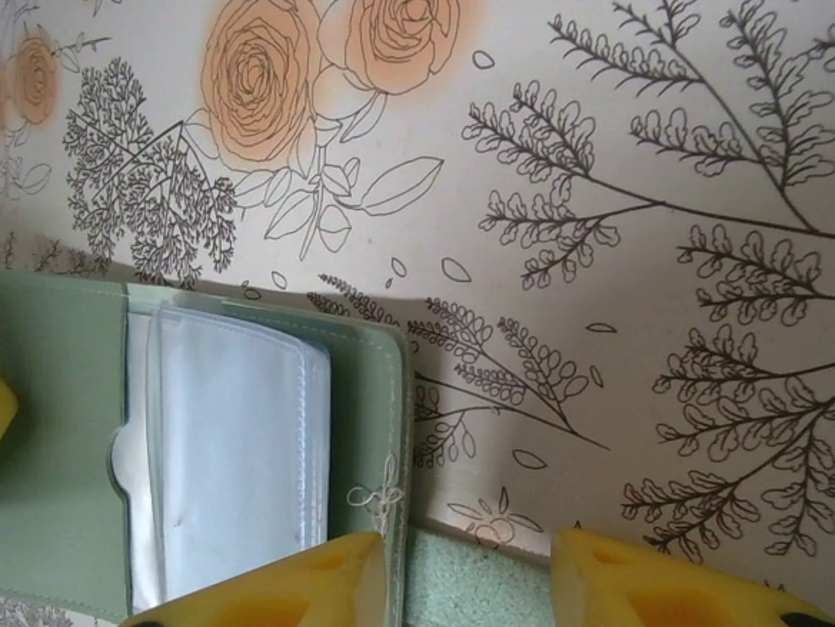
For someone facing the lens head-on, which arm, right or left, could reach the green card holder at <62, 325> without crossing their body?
Right.
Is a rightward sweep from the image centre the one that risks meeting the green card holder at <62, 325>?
No.
